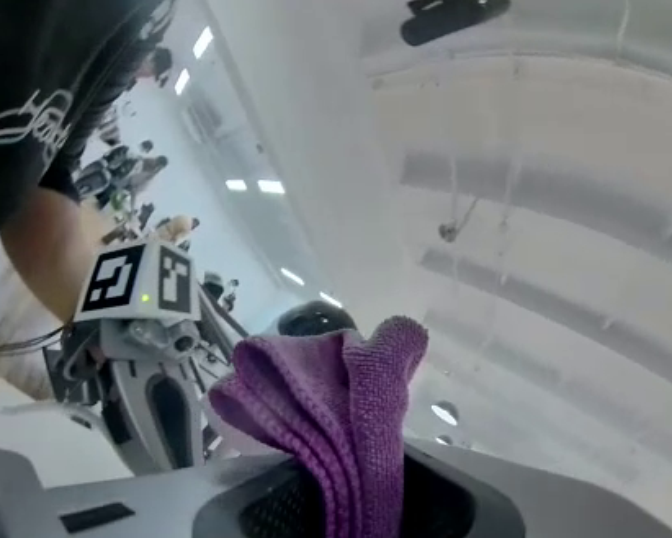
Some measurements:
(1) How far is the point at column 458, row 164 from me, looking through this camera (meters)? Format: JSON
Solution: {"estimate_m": 2.54}
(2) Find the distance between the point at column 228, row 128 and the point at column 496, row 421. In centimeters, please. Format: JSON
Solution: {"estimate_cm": 981}
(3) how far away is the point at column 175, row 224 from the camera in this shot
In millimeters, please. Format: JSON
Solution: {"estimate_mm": 4896}
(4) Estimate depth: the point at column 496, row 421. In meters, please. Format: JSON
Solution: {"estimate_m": 4.45}
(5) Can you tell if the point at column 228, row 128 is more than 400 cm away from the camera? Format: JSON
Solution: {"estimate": true}
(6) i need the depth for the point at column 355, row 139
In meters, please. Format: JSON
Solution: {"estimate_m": 2.92}
